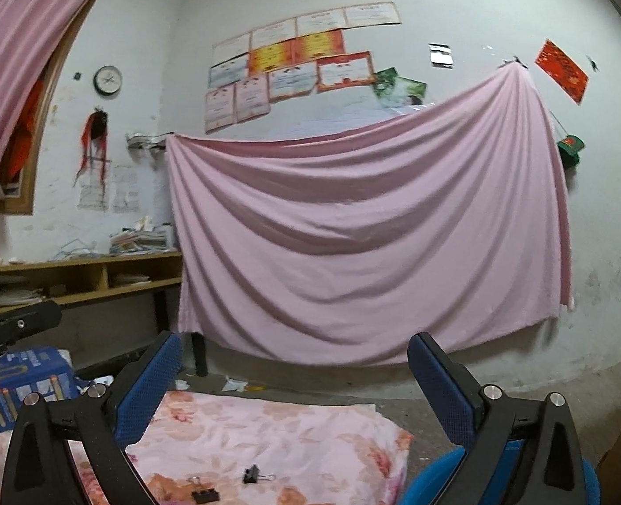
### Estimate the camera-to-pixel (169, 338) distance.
3.7 inches

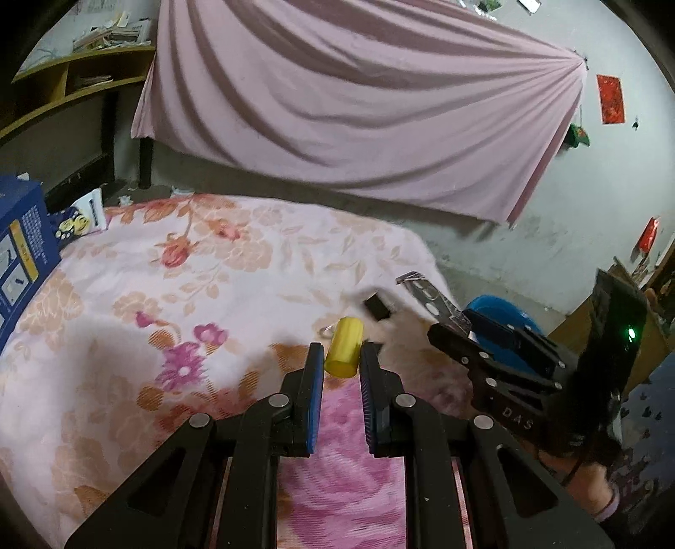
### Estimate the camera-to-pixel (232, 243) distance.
8.8 inches

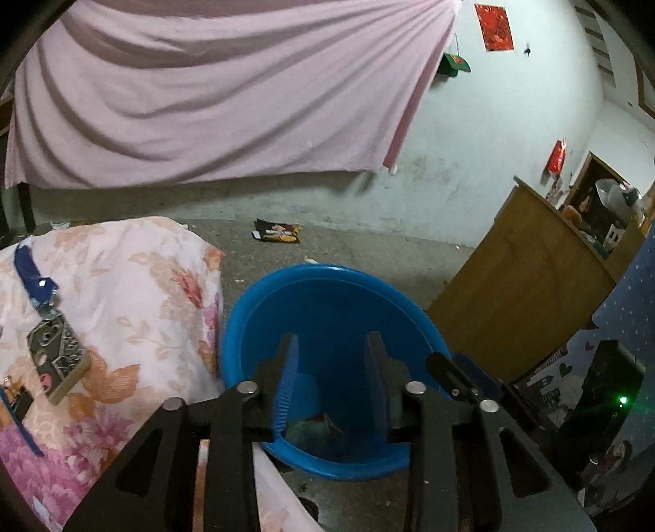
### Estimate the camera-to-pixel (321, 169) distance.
38.6 inches

